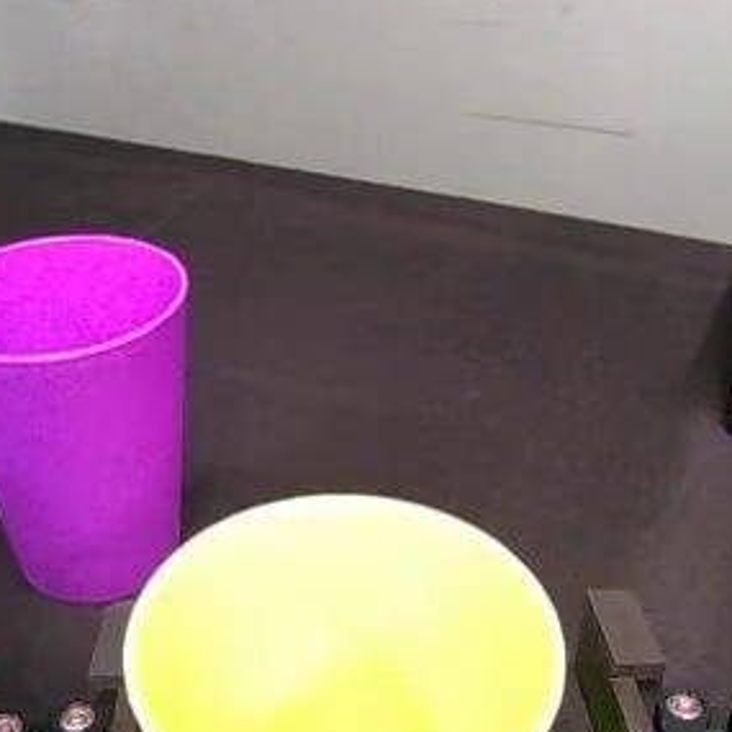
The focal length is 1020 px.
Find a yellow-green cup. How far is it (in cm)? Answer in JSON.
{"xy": [342, 658], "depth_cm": 18.5}
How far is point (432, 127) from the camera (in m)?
0.77
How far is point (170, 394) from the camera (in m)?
0.24
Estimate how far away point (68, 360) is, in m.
0.21
